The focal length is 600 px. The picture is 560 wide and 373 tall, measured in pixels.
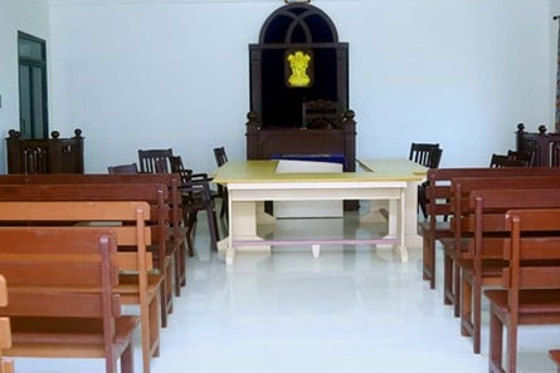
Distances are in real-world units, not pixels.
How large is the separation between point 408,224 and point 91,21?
5.78 m

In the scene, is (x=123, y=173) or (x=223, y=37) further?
(x=223, y=37)

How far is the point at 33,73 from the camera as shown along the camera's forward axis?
8.13 m

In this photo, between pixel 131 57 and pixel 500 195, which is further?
pixel 131 57

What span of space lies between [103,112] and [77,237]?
7.00 m

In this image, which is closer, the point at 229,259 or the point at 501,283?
the point at 501,283

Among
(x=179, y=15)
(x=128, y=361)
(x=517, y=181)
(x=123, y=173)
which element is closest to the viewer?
(x=128, y=361)

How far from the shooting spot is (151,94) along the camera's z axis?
868 centimetres

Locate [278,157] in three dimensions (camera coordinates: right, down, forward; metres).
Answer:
(-0.01, -0.36, 7.22)

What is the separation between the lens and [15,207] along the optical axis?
9.29ft

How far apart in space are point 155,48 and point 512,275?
282 inches

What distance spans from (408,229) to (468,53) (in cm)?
430

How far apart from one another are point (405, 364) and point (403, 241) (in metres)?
1.98

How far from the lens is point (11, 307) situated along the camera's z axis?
6.93 feet

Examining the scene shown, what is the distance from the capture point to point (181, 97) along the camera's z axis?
8663 millimetres

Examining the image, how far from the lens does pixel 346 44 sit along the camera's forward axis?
832cm

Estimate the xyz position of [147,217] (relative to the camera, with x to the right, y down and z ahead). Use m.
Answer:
(-0.58, 0.14, 2.70)

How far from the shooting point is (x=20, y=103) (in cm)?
763

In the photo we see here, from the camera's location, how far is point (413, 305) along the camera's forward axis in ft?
12.1

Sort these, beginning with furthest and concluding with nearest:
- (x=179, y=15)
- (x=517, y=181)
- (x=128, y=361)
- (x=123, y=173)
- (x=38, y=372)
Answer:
(x=179, y=15), (x=123, y=173), (x=517, y=181), (x=38, y=372), (x=128, y=361)

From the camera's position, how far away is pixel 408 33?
27.5ft

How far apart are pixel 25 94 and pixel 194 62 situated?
2.25 m

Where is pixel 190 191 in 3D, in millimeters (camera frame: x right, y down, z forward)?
(-810, 39, 5516)
